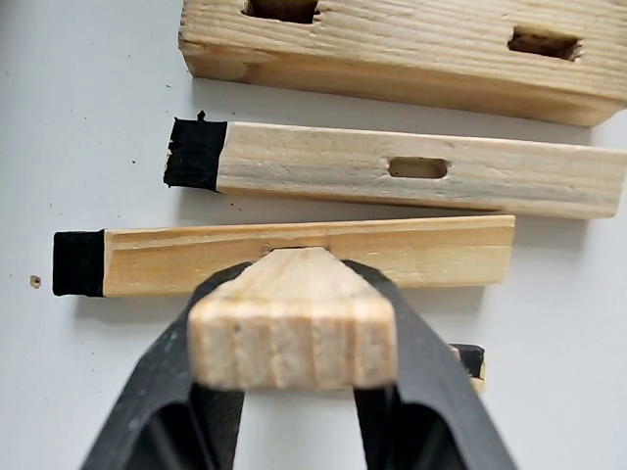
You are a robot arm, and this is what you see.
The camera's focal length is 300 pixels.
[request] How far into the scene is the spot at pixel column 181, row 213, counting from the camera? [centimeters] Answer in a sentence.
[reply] The spot at pixel column 181, row 213 lies at roughly 14.6cm from the camera.
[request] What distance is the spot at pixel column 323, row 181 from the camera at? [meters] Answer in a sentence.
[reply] The distance from the camera to the spot at pixel column 323, row 181 is 0.126m.
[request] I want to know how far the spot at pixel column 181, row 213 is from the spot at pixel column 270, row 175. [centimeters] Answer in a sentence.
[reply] The direct distance between the spot at pixel column 181, row 213 and the spot at pixel column 270, row 175 works out to 5.2cm.
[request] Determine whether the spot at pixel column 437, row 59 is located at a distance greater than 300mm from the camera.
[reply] no
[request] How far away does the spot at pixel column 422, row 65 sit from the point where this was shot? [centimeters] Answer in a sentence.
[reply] The camera is separated from the spot at pixel column 422, row 65 by 12.1cm.
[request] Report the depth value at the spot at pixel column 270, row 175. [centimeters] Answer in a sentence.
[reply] From the lens, the spot at pixel column 270, row 175 is about 12.7cm away.
